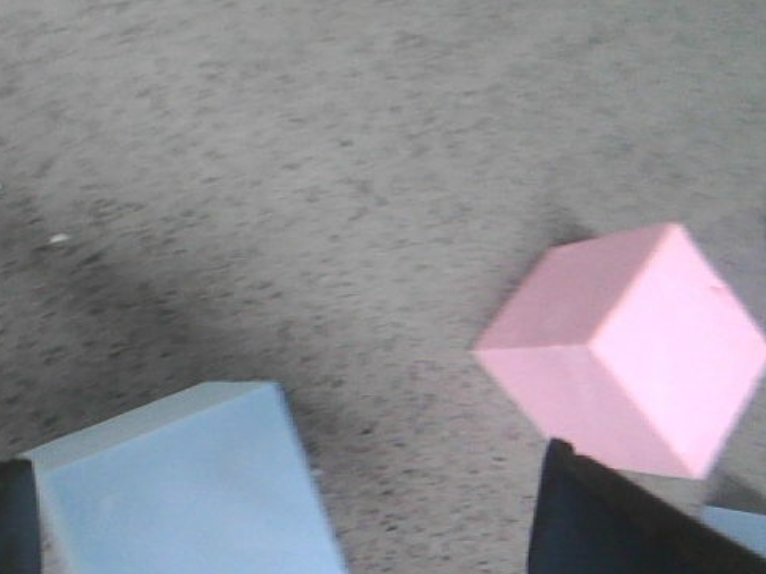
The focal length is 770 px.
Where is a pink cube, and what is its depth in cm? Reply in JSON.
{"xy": [624, 347], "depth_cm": 24.8}
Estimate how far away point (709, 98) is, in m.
0.362
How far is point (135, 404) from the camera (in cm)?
24.4
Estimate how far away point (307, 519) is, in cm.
20.1
